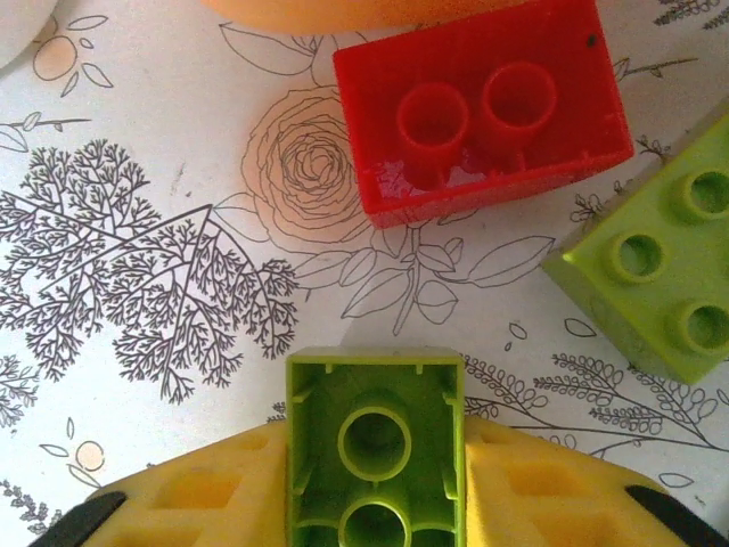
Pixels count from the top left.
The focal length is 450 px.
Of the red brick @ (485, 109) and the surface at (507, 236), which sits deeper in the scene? surface at (507, 236)
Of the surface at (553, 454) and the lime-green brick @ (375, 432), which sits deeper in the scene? lime-green brick @ (375, 432)
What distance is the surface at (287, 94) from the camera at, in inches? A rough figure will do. 4
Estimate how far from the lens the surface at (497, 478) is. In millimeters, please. 68
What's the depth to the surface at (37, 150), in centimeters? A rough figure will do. 11
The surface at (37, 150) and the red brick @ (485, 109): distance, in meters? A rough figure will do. 0.11
